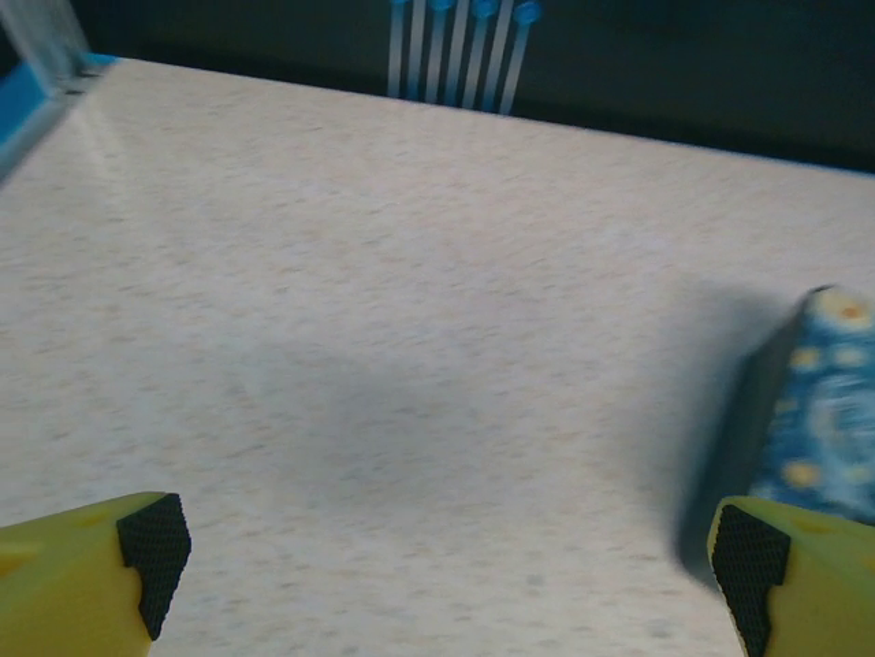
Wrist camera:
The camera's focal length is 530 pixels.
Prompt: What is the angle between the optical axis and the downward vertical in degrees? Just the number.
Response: 36

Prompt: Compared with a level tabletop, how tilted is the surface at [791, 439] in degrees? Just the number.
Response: 9

